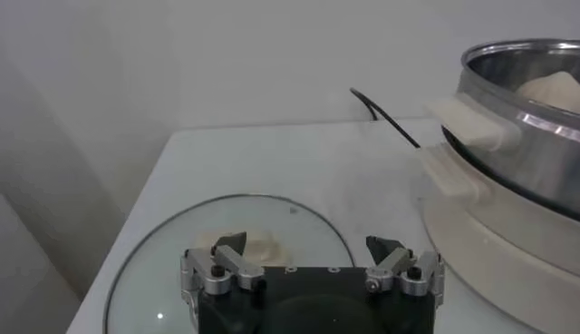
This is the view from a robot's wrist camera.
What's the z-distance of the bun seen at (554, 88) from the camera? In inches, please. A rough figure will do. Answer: 13 inches
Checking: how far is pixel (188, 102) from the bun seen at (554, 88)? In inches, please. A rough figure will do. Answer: 23 inches
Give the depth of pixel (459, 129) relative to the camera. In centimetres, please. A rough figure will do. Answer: 25 centimetres
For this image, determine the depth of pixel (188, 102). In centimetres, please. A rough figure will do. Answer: 61 centimetres
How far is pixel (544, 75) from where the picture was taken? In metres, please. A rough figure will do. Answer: 0.37 metres
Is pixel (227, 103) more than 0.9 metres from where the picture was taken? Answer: no
